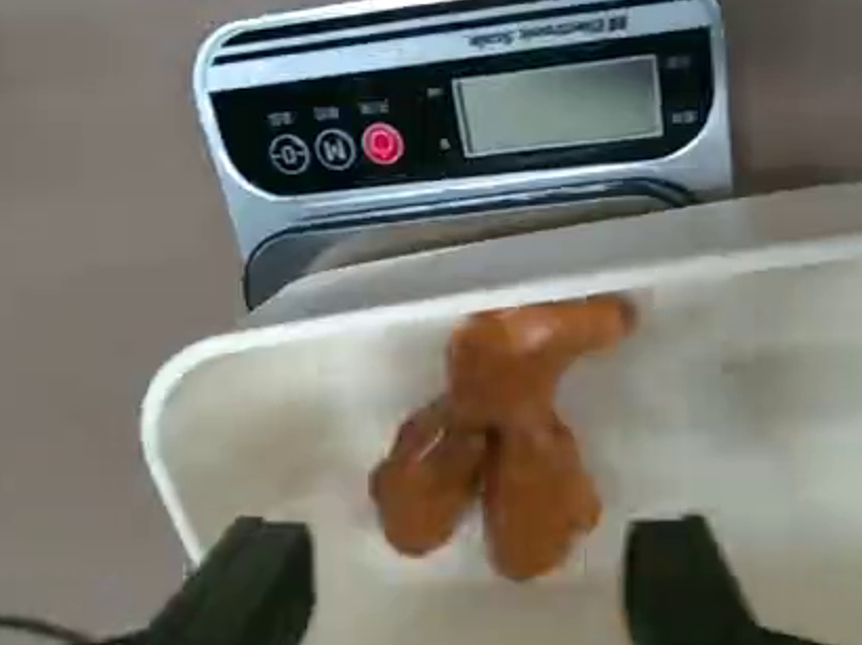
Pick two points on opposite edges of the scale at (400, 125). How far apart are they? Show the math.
Actual size ≈ 14.8 cm
Edges: (216, 171), (724, 51)
Size in the image = √((724 - 216)² + (171 - 51)²) = 522 px
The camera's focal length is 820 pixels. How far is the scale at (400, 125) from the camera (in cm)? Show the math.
Depth = focal length · actual size / size in the image = 820 · 14.8 / 522 = 23.2 cm
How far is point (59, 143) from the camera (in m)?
0.264
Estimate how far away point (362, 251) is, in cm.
24.2
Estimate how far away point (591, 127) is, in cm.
21.9
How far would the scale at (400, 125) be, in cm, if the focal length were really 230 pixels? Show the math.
Depth = focal length · actual size / size in the image = 230 · 14.8 / 522 = 6.5 cm
